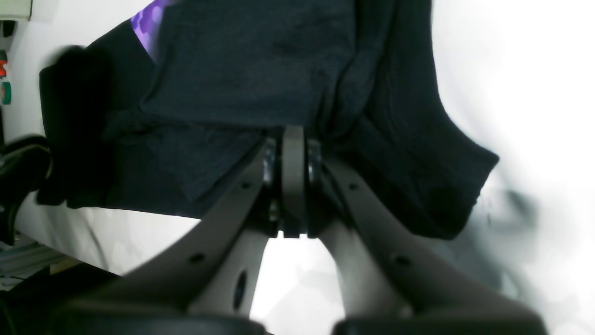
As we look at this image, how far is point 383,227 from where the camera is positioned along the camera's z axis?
0.221 ft

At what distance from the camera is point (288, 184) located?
9.4cm

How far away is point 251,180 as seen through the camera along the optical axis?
0.290ft

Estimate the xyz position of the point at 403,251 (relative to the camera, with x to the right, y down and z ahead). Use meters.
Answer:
(0.025, 0.020, 0.060)

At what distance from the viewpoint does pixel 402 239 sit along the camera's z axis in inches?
2.50

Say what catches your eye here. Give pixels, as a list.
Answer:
- T-shirt (241,60)

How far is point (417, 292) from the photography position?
50 mm

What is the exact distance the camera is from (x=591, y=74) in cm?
11.6

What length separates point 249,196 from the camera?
0.080 metres

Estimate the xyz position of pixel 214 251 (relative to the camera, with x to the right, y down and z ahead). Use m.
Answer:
(-0.019, 0.019, 0.059)

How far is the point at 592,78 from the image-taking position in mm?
116
